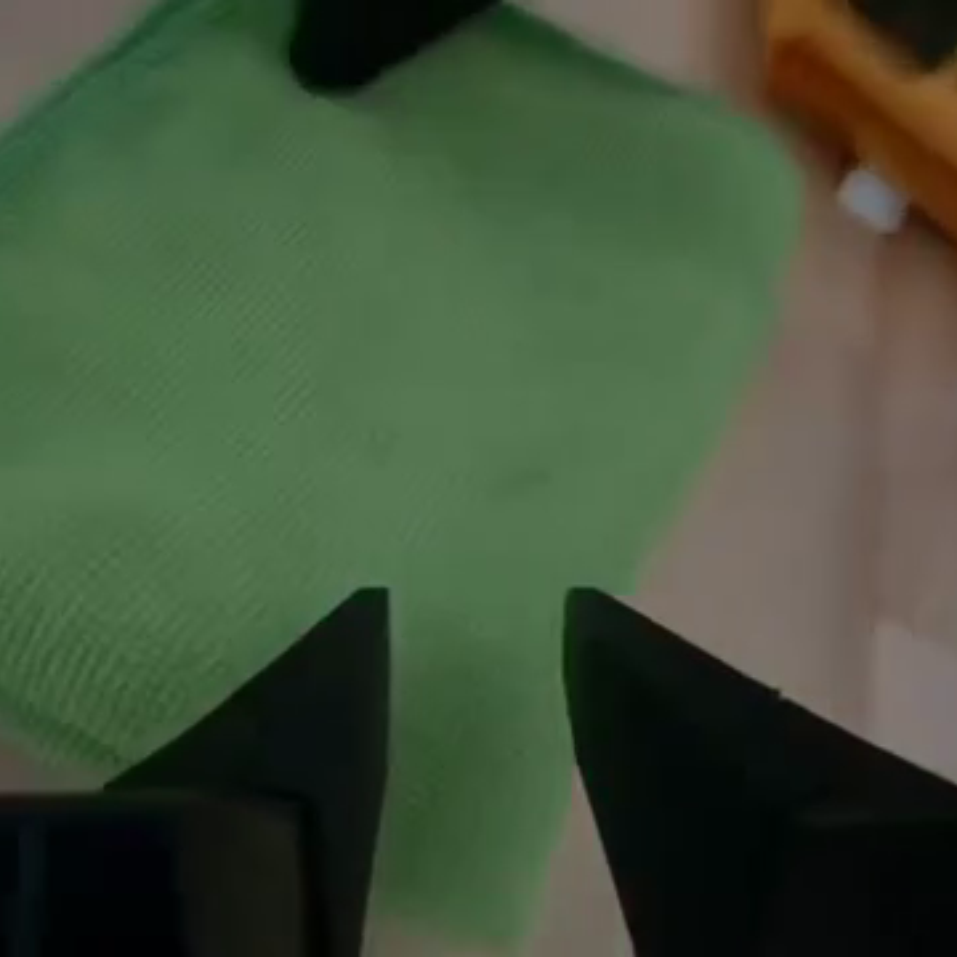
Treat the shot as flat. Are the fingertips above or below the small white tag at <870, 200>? below
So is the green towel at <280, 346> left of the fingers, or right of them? left
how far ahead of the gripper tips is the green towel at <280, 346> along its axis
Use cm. about 7.0 centimetres
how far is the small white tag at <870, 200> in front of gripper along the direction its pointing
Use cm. about 18.3 centimetres
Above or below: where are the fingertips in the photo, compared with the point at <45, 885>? above
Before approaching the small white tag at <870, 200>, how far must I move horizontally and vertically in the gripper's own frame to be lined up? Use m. 0.132 metres to the right and 0.048 metres up
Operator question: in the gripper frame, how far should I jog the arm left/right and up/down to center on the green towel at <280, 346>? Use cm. 3.5 centimetres to the left and 2.4 centimetres up
